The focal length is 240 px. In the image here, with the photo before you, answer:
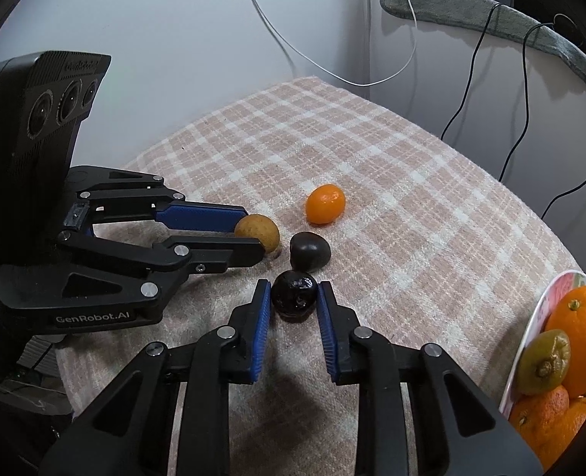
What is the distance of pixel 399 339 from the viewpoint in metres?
0.11

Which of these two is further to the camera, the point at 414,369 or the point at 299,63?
the point at 299,63

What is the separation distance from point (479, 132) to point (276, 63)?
35.4 centimetres

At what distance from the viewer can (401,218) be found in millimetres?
154

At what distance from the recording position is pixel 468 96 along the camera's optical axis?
249mm

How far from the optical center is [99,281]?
0.07 meters

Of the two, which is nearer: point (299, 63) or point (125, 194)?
point (125, 194)

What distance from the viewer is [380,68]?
0.36 meters

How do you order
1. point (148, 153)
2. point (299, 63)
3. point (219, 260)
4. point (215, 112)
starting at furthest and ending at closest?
point (299, 63)
point (215, 112)
point (148, 153)
point (219, 260)

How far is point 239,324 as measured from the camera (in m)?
0.09

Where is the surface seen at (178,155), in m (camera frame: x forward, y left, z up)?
(0.232, 0.130, 0.092)

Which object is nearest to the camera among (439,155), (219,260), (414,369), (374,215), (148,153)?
(414,369)

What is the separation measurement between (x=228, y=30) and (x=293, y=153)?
0.21 metres

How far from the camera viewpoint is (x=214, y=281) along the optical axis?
143 mm

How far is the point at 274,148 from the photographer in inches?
8.40

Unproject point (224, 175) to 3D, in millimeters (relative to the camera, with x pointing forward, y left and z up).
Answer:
(199, 61, 55)

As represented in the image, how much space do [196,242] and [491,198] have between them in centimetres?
23.0

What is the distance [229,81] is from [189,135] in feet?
0.34

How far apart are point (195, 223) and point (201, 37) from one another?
0.845 ft

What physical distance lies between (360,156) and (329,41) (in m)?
0.29

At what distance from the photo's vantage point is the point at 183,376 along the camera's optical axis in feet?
0.21

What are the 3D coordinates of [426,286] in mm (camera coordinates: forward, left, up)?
(125, -82, -31)

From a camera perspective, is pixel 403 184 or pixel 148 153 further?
pixel 148 153
